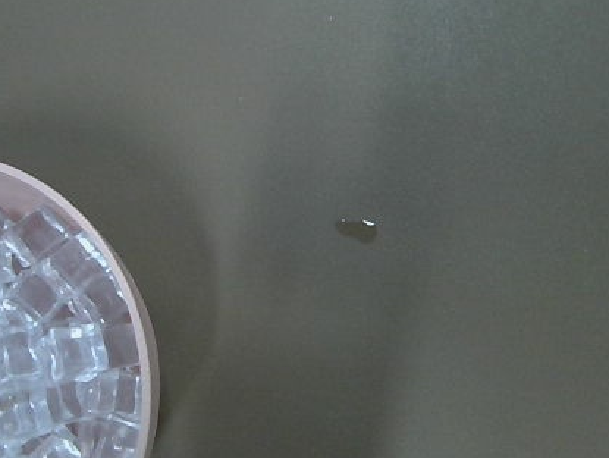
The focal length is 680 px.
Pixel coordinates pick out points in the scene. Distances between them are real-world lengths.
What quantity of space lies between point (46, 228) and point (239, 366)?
0.390ft

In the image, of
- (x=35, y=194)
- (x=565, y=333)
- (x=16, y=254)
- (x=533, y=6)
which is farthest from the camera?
(x=533, y=6)

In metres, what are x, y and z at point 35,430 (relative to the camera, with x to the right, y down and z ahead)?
(-0.120, 0.090, 0.294)

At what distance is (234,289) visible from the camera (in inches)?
13.85

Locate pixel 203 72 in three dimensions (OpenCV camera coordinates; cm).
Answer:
(-5.6, -8.6, 36.9)

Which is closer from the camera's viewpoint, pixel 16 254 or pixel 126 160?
pixel 16 254

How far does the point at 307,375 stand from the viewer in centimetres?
34.3

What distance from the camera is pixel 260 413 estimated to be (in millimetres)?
342

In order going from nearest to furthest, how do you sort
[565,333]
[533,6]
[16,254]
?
[16,254]
[565,333]
[533,6]

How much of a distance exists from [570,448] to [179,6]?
301 mm

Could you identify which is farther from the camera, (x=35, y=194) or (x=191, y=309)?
(x=191, y=309)

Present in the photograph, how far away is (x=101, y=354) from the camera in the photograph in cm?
29.9

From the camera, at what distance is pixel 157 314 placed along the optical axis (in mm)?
354

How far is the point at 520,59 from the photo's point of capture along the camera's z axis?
35.3 cm

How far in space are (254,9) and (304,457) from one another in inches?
9.34

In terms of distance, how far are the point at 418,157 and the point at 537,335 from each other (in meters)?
0.103

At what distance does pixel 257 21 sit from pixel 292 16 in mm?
19

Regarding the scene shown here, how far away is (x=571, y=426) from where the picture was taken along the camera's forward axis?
0.328 m

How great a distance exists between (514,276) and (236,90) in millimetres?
171

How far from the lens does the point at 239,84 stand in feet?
1.201

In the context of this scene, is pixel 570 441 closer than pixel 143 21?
Yes

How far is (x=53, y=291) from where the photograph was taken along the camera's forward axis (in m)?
0.304

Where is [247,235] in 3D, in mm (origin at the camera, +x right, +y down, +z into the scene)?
(-30, 3, 355)
